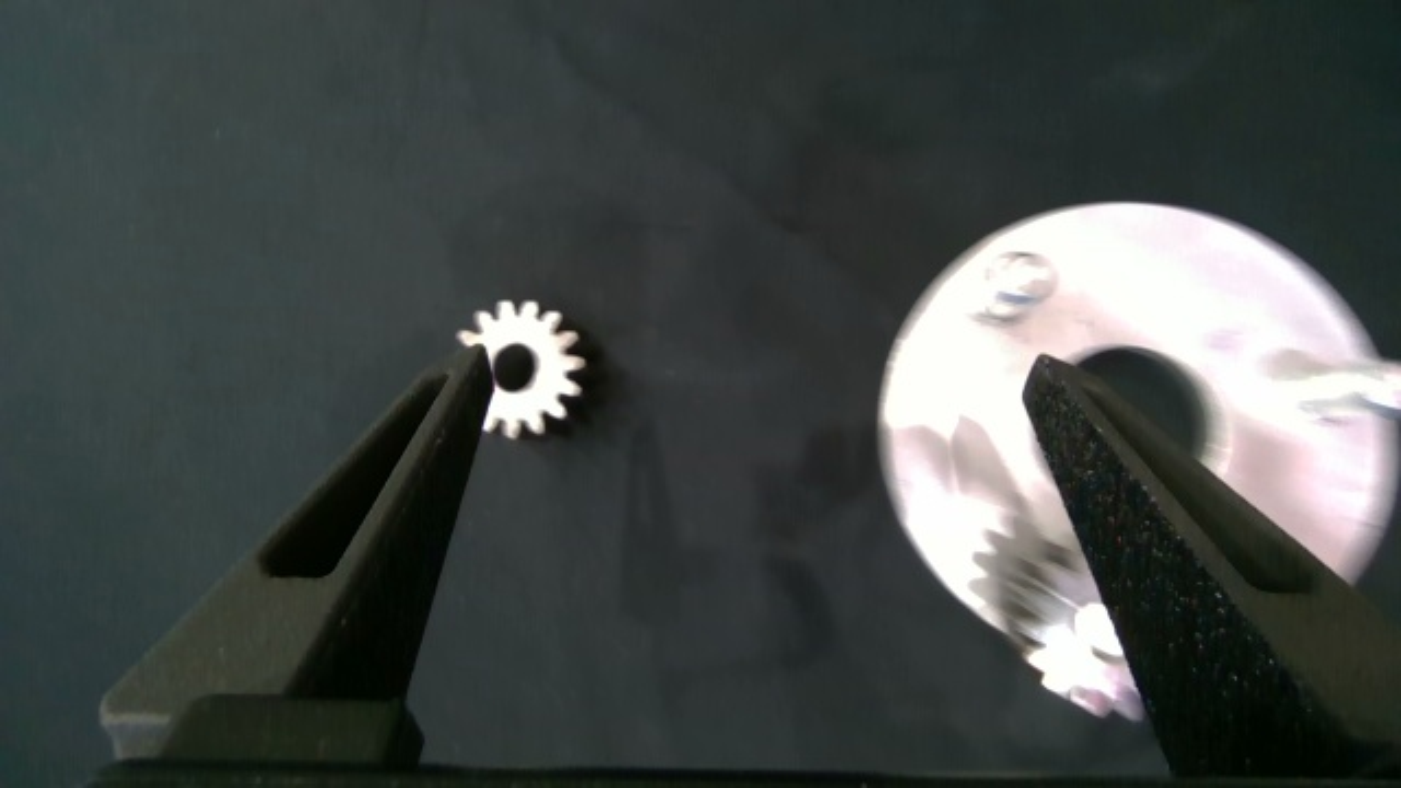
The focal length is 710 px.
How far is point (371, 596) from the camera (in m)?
0.078
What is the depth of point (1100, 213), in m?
0.211
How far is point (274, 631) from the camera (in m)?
0.070
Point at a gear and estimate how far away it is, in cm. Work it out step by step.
Position in the image: (517, 327)
Endpoints: (507, 302), (543, 433)
Span in pixels = √((543 - 507)² + (433 - 302)²) = 136 px
Real span ≈ 4.1 cm
Distance = focal length · real span / span in pixels = 710 · 4.1 / 136 = 21.4 cm
